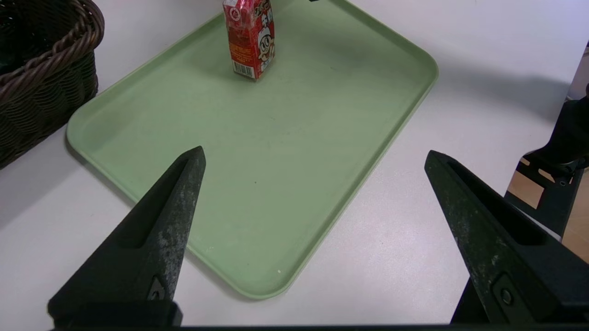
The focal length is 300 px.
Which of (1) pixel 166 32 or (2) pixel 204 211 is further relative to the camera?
(1) pixel 166 32

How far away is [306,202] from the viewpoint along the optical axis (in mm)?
302

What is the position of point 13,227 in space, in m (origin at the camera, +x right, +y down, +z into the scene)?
(-0.246, 0.052, 0.258)

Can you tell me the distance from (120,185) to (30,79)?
108 mm

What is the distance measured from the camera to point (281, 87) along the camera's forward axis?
35.7 cm

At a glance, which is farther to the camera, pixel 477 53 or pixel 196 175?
pixel 477 53

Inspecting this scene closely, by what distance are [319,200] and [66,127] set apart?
27.1cm

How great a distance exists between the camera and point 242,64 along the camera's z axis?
0.33m

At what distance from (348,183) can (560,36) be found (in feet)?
1.53

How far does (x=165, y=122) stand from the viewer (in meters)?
0.32

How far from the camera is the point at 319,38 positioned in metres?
0.40

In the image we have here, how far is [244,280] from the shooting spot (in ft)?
0.87

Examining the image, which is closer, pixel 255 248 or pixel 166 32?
pixel 255 248

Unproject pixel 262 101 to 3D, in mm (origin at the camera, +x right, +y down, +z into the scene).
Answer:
(-37, -76, 344)

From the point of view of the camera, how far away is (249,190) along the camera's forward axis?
11.77 inches

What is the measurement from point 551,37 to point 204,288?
62.2 centimetres

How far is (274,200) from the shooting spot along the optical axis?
0.978ft

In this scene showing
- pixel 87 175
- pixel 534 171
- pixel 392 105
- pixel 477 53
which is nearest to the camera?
pixel 87 175

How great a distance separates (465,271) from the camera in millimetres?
296

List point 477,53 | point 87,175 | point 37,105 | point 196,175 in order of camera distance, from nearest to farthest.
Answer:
point 196,175 → point 37,105 → point 87,175 → point 477,53

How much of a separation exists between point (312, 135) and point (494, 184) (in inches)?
8.68

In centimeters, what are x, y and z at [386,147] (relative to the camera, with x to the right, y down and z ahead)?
(10.4, -2.2, 33.2)

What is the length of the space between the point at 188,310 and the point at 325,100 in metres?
0.26
